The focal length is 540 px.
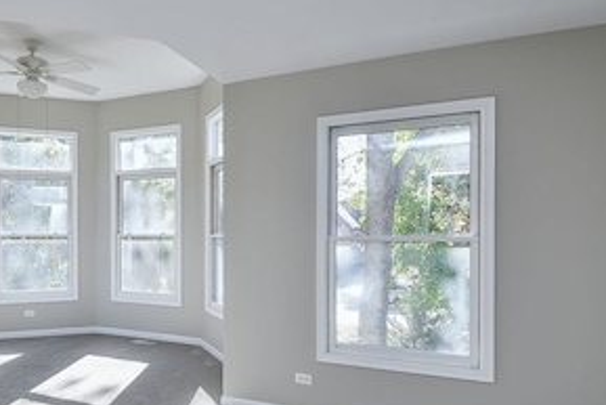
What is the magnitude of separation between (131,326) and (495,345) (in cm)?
425

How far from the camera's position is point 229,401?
408 cm

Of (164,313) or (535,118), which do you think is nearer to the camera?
(535,118)

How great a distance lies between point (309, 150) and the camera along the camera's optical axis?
405 cm

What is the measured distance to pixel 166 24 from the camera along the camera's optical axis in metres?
3.08

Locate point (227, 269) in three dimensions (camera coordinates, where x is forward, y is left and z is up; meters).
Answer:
(4.20, 0.62, -0.54)

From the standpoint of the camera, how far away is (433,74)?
150 inches

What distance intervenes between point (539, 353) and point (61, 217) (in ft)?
17.0

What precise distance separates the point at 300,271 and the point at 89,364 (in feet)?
8.14

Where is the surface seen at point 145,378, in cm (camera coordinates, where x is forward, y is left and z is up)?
(458, 143, -159)

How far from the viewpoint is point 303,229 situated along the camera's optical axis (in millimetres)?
4028

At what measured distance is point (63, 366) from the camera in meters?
4.76

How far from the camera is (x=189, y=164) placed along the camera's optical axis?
20.1 feet

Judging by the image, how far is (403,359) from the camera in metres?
3.77

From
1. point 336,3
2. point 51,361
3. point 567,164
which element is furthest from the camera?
point 51,361

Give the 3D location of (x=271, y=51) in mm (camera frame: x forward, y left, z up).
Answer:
(3679, 251, 973)

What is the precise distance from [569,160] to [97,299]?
5.16m

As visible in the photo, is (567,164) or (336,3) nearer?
(336,3)

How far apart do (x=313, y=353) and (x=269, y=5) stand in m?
2.35

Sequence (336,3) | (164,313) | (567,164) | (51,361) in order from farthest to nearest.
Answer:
(164,313) > (51,361) > (567,164) > (336,3)

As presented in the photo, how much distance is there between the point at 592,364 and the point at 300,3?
8.53ft

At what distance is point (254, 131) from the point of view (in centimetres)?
417

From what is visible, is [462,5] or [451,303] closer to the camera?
[462,5]
